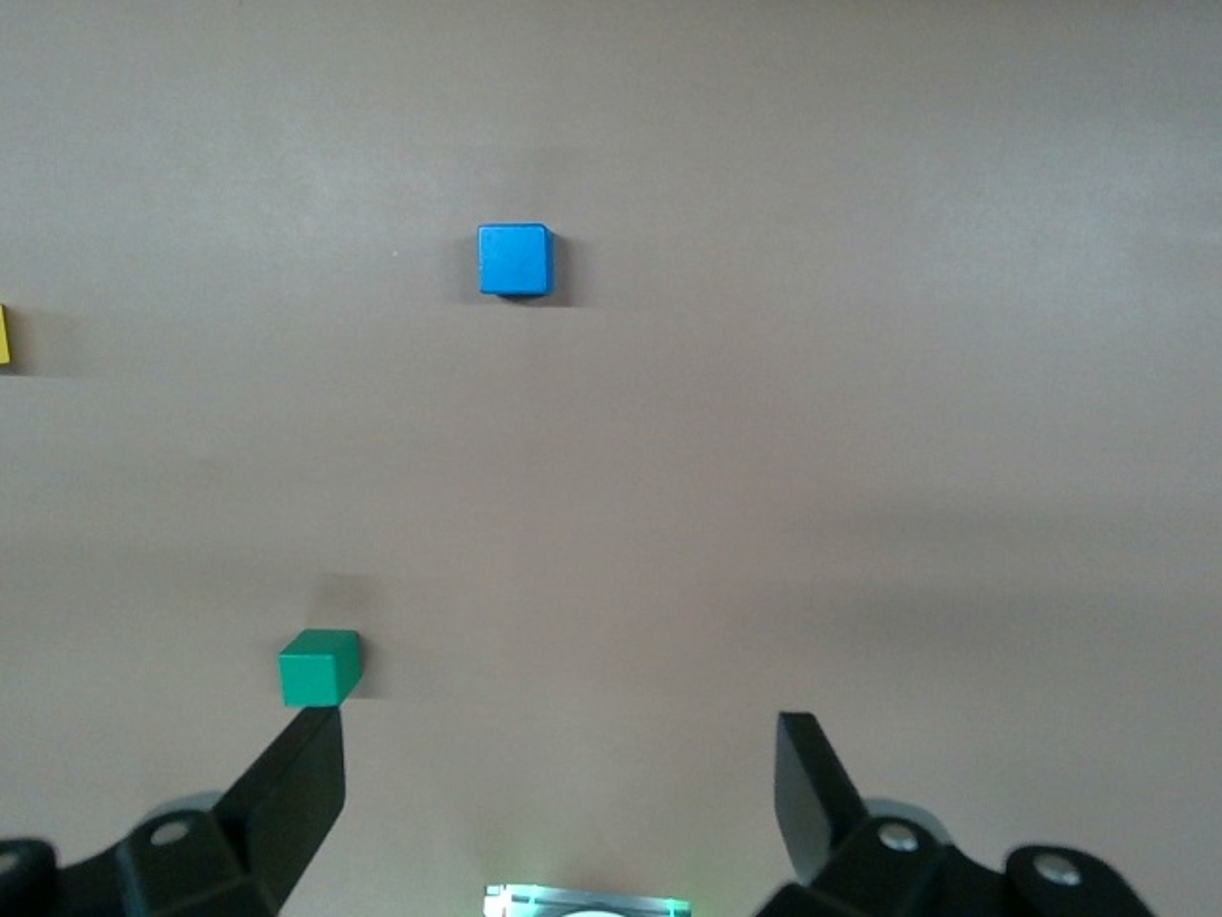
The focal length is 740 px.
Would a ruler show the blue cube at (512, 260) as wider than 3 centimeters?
Yes

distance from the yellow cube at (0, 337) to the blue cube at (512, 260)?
About 44.5 centimeters

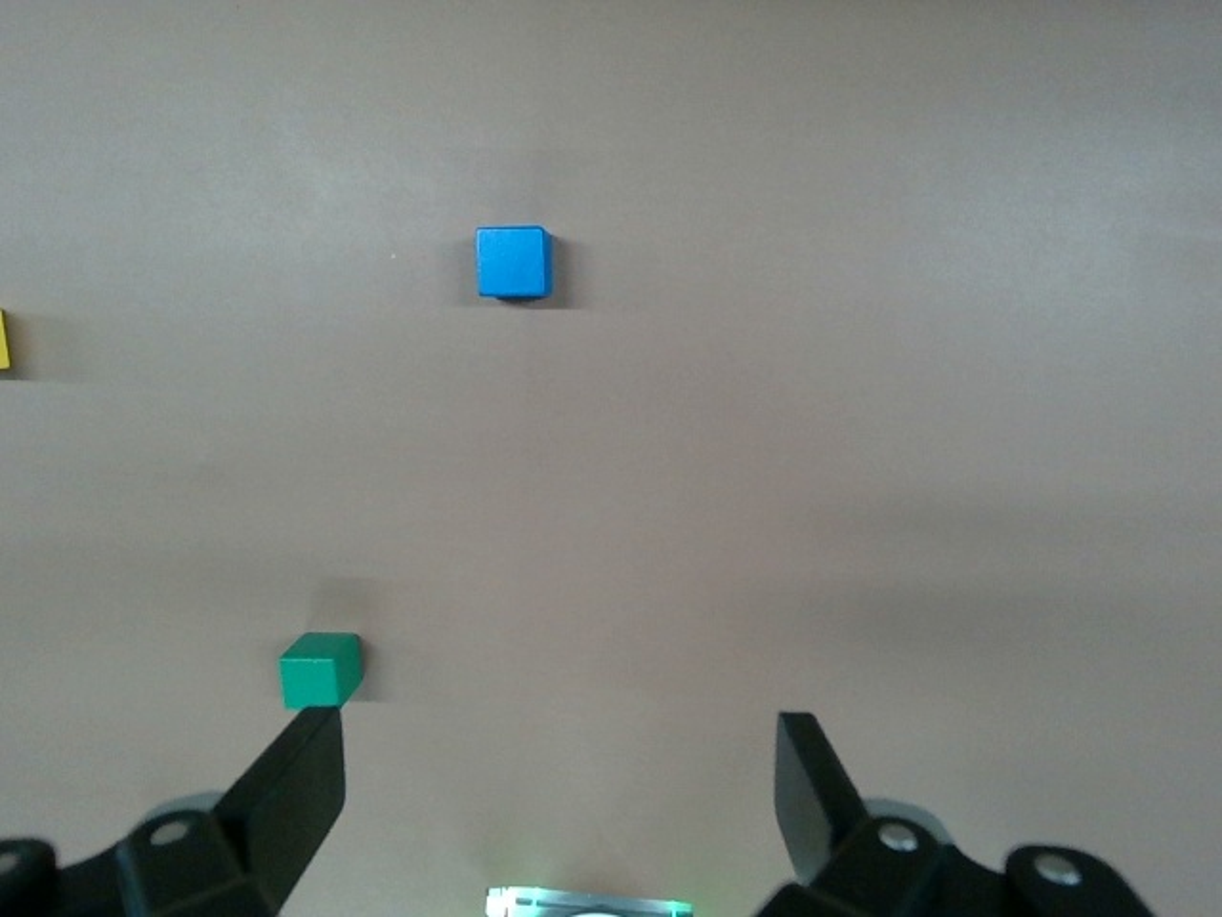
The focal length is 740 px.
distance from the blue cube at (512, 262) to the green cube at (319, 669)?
About 37.0 centimeters

